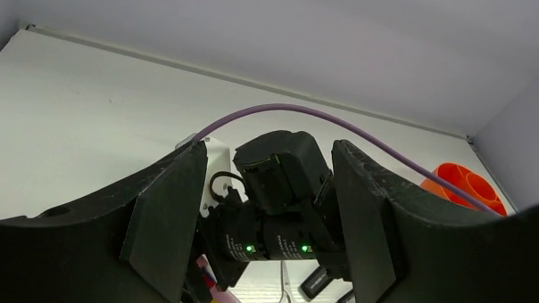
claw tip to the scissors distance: 38.3 centimetres.
